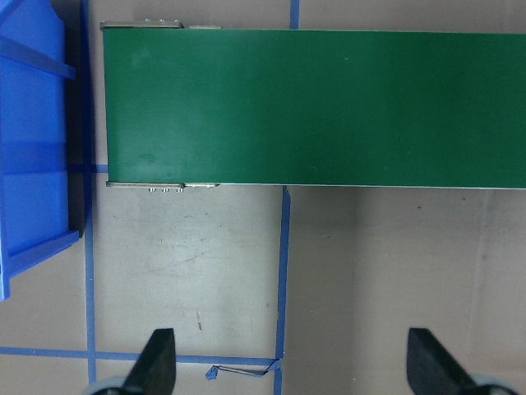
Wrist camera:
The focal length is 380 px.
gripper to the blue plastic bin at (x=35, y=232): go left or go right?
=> left
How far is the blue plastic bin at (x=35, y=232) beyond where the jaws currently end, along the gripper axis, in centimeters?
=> 22.9 centimeters
